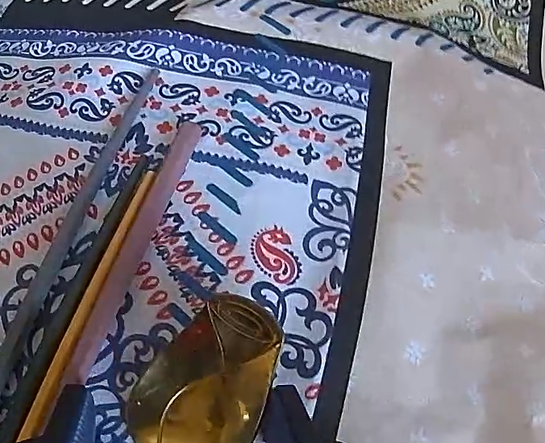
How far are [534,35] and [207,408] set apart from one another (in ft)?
0.713

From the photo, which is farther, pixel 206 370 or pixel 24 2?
pixel 24 2

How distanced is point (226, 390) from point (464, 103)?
5.45 inches

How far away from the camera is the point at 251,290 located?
13.8cm

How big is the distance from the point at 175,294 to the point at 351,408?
0.057m

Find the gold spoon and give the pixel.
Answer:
[205,375]

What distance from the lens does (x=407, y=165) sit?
0.535ft

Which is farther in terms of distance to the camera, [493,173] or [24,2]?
[24,2]

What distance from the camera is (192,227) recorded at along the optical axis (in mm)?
146

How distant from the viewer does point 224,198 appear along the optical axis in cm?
15.1

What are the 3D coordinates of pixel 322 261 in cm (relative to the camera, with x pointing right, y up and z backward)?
(1.4, -1.1, -14.4)

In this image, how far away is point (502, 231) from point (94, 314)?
0.131m

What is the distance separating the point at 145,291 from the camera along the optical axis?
134 millimetres

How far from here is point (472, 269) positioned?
0.147 metres

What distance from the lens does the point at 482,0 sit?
0.678 feet

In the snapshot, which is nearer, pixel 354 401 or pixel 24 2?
pixel 354 401

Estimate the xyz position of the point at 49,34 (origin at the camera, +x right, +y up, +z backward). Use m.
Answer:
(-0.090, 0.082, -0.185)

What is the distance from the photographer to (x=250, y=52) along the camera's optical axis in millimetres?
182
